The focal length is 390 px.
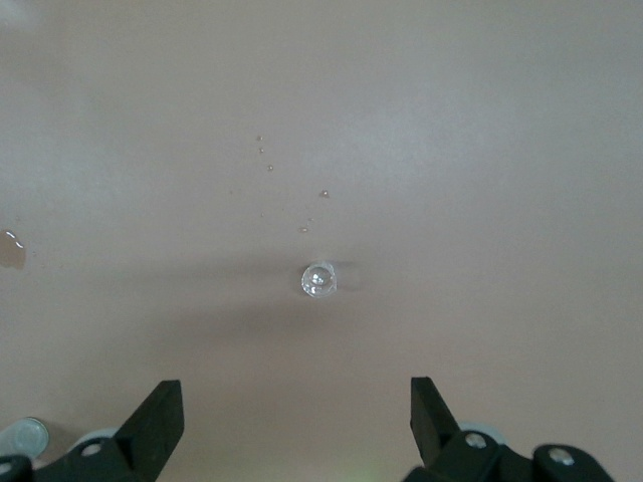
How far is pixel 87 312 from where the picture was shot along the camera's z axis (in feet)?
2.167

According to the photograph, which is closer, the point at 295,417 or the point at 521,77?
the point at 521,77

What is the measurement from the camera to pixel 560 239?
61.8 cm

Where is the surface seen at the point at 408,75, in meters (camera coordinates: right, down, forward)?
(0.129, -0.256, 0.594)

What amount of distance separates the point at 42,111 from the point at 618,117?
0.904 meters

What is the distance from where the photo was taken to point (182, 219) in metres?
0.634

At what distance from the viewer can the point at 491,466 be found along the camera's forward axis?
9.7cm

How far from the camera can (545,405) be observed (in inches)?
25.69

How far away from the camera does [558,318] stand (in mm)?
634

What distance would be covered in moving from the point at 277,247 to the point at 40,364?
0.470 m

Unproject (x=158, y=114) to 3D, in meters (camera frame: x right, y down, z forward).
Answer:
(-0.264, -0.203, 0.614)

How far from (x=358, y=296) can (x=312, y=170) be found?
8.58 inches

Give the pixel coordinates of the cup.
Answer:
(318, 280)

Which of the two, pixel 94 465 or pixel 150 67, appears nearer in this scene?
pixel 94 465

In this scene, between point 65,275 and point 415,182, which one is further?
point 65,275

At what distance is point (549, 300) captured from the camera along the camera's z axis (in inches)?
24.83

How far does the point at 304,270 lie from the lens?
0.638m

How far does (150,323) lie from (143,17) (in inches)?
19.34
